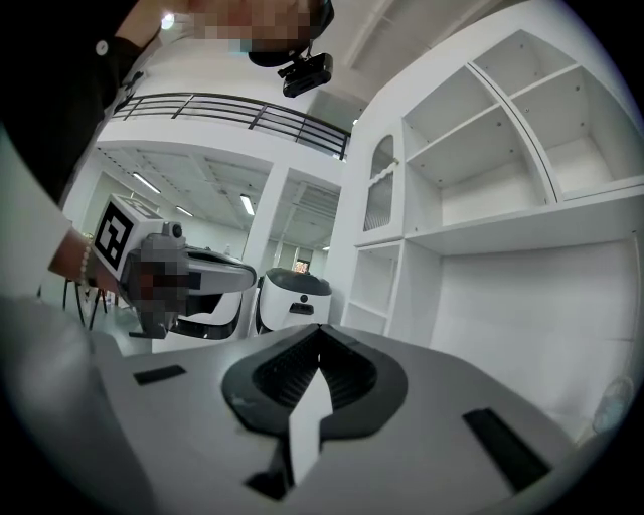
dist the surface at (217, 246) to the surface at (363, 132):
6.61m
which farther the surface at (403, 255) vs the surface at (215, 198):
the surface at (215, 198)
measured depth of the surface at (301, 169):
1.90m
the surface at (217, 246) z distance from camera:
5.80m
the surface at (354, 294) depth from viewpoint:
0.68m
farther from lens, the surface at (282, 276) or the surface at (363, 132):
the surface at (363, 132)
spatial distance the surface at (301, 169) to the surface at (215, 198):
3.36m
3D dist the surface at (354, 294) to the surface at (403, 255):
0.31m
